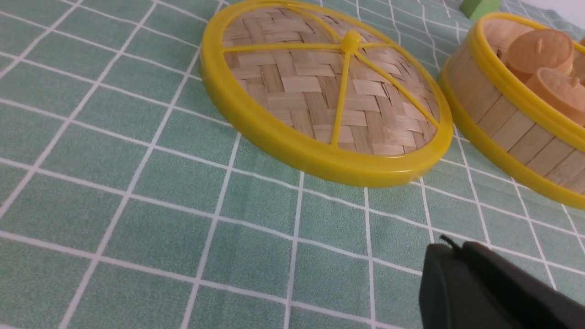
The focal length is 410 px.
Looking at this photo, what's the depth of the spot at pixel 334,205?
Roughly 0.262 m.
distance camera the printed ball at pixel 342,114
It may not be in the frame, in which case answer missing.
missing
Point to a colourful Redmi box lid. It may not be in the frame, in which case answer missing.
missing
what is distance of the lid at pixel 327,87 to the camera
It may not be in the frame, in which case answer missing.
Roughly 0.296 m.
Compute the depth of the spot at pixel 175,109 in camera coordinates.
Roughly 0.270 m.
